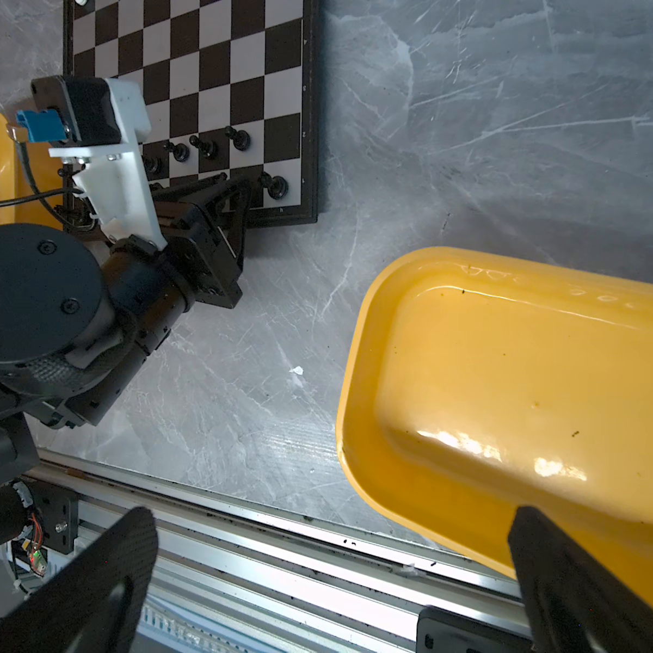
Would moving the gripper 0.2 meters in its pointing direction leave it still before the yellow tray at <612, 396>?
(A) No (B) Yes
(A)
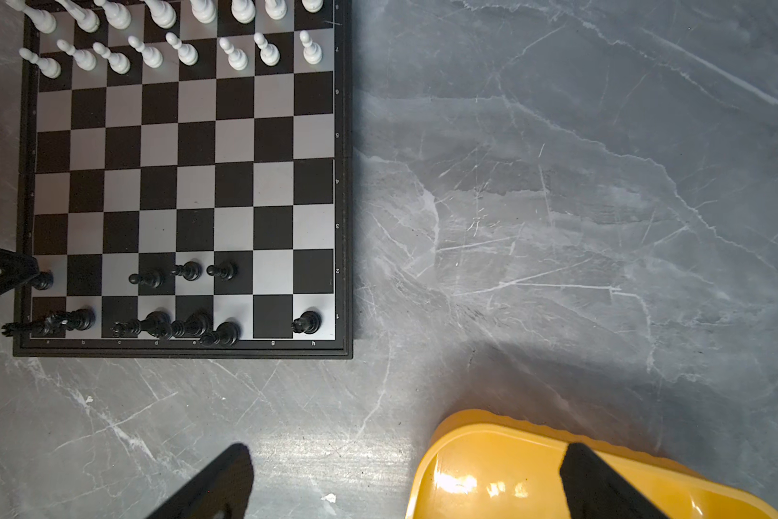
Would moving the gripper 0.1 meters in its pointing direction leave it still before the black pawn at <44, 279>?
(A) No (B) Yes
(B)
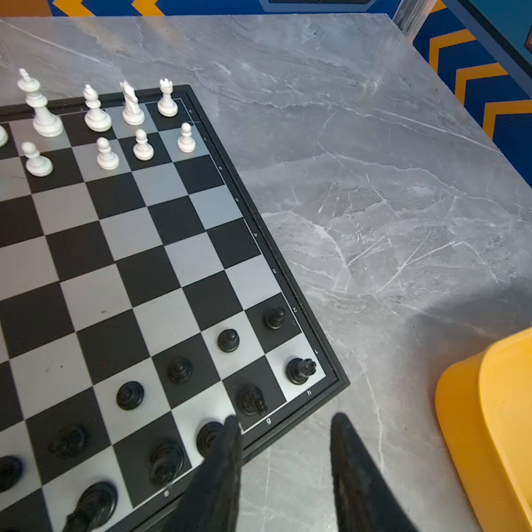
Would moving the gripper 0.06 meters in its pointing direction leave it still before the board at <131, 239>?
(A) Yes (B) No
(A)
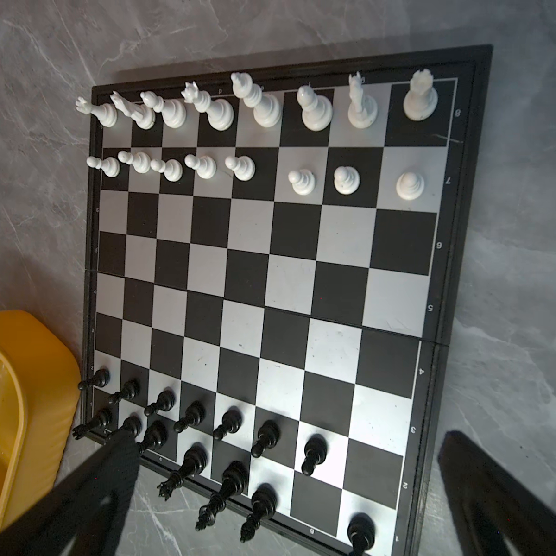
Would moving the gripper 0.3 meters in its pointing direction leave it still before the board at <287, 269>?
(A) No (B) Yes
(A)
